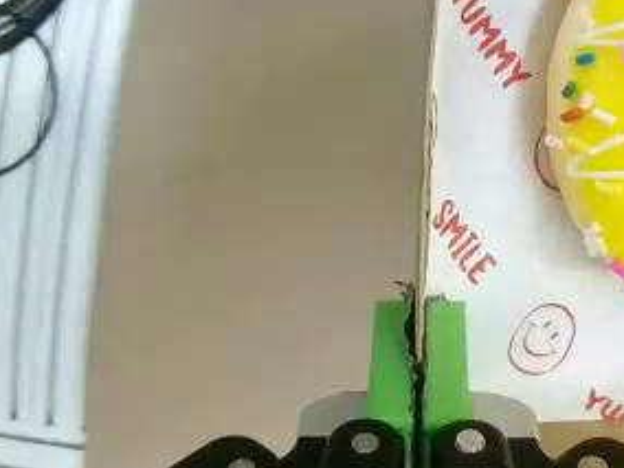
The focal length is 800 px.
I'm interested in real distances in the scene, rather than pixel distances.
(1) How far is the spot at (251, 53) from the spot at (499, 141)?
Solution: 26.8 cm
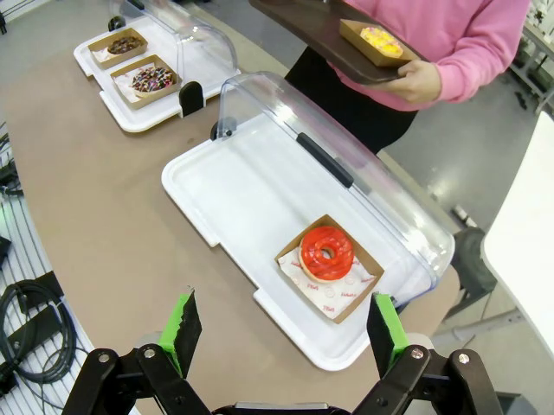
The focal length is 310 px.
(2) How far is the spot at (438, 191) from the spot at (230, 233)?
Solution: 180.2 cm
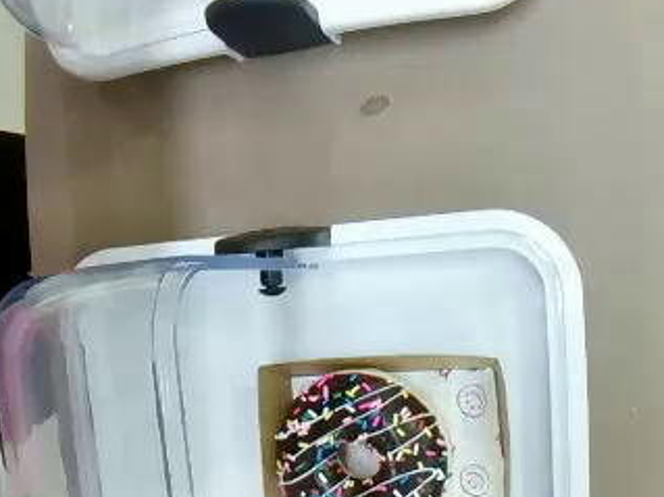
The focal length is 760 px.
(3) How far is the spot at (182, 219) from the spot at (117, 171)?
Solution: 5.6 cm
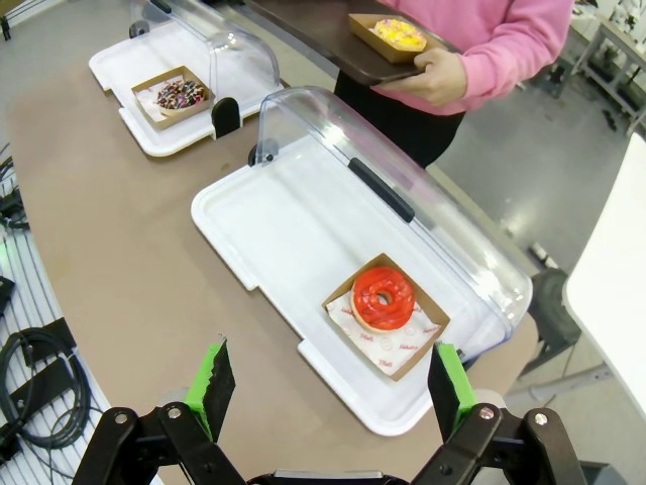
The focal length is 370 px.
(4) How far is the spot at (593, 14) from the spot at (581, 133)?
Solution: 121.1 cm
